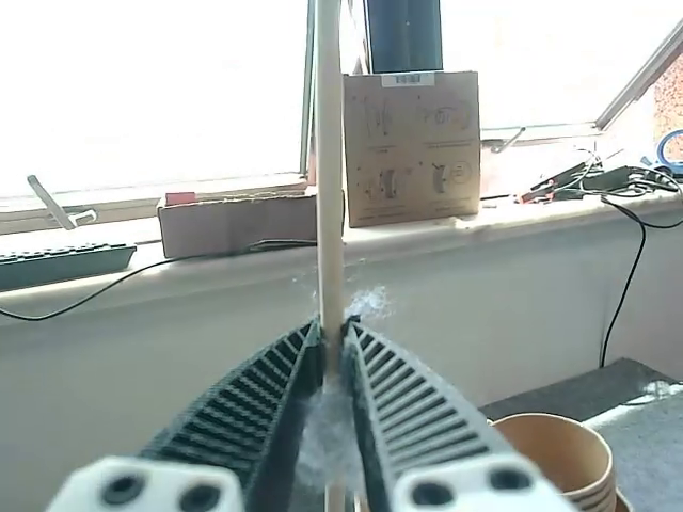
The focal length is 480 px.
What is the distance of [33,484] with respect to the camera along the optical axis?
1.483 feet

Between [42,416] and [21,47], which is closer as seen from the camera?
[42,416]

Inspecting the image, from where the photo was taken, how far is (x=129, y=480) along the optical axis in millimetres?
75

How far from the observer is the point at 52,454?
0.456 metres

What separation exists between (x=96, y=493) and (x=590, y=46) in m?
1.204

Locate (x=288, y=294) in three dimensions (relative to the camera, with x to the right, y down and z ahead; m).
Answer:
(-0.058, 0.044, 0.524)

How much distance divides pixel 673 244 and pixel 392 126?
0.516 m

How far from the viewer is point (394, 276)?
0.575 metres

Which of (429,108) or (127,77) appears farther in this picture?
(127,77)

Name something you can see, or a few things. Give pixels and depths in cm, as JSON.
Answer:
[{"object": "cardboard box", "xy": [411, 145], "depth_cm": 58.8}]

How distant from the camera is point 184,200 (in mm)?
481

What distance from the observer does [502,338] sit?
661 millimetres

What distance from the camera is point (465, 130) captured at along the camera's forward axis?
1.971 ft

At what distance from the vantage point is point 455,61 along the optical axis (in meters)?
0.926

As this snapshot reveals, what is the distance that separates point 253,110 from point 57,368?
50.9 centimetres

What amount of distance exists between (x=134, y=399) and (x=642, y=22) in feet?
3.942

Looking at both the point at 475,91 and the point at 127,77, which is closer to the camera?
the point at 475,91

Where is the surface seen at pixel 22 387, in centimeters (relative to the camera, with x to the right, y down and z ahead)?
(-28.9, 12.1, 43.7)
